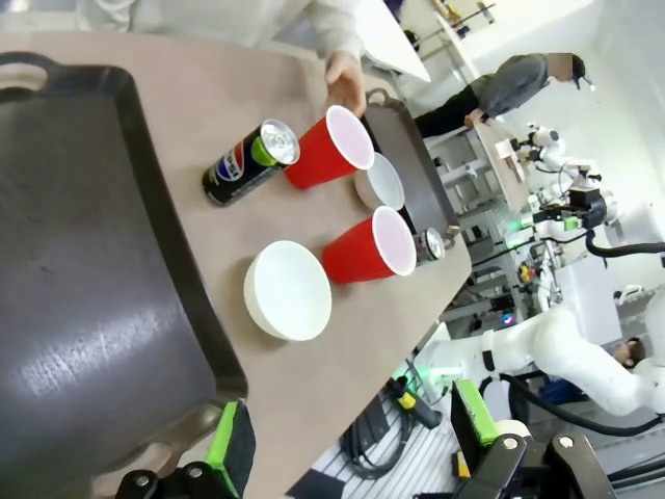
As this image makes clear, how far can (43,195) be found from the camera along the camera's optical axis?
26.2 cm

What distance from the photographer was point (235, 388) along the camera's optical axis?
36.6cm

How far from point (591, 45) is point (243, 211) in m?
4.73

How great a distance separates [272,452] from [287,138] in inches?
14.08

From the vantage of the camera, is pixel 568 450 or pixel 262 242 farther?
pixel 262 242

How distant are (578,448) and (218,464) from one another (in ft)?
0.32

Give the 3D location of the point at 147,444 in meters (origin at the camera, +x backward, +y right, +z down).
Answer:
(-0.287, -0.160, 0.169)

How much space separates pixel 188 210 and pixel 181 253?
69 millimetres

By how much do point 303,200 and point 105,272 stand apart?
368 millimetres

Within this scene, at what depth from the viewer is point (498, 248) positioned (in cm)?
255.8

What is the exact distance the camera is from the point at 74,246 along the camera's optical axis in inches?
10.94

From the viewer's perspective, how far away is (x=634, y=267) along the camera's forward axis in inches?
111.81

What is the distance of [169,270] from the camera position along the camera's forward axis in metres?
0.36

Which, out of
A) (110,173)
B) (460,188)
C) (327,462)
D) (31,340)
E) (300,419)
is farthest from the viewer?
(460,188)

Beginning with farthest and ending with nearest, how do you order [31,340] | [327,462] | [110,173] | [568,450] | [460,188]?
[460,188] > [327,462] > [110,173] > [31,340] > [568,450]

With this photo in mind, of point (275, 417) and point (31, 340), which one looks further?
point (275, 417)

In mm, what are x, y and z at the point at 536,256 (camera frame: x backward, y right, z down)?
(-2638, 1665, -11)

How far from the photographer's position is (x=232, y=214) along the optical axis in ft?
1.54

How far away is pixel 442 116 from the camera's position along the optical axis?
2.54 meters

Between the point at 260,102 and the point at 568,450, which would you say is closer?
the point at 568,450

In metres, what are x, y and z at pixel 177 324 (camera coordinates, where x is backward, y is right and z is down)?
(-0.356, -0.148, 0.067)

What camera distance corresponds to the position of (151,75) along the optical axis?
40.4cm

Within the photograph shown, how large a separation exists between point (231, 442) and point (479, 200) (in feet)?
9.65
